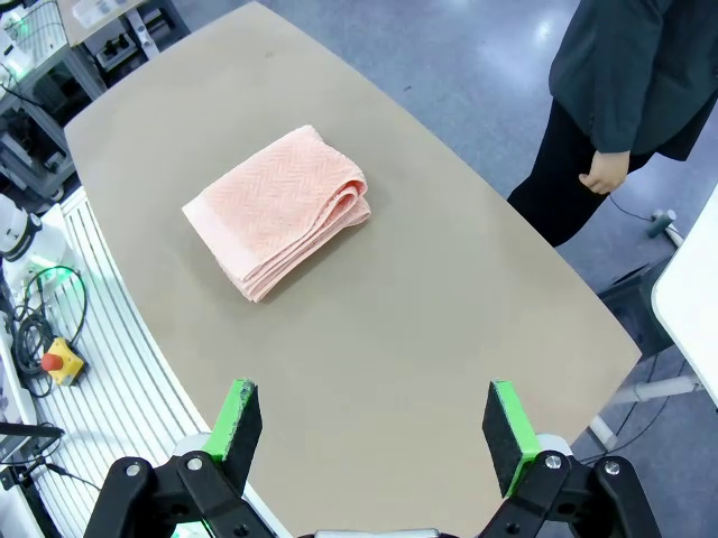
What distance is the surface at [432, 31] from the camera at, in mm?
I'd estimate 2026 millimeters.
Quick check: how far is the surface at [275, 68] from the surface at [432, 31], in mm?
The distance is about 1689 millimeters.
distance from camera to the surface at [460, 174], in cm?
Depth: 67.1 centimeters.
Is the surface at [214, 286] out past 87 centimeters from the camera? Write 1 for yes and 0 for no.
0
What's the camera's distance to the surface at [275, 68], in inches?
Close to 30.6 inches.
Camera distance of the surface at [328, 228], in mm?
Around 598 millimeters.
